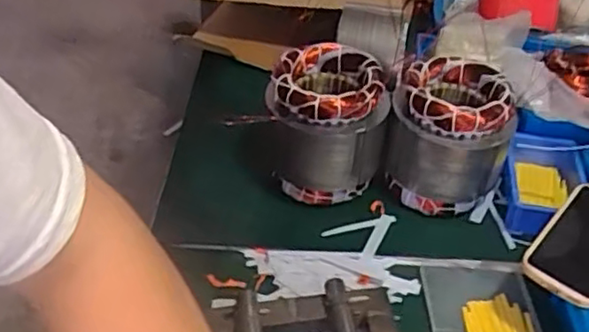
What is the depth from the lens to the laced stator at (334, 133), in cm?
81.6
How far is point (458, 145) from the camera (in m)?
0.754
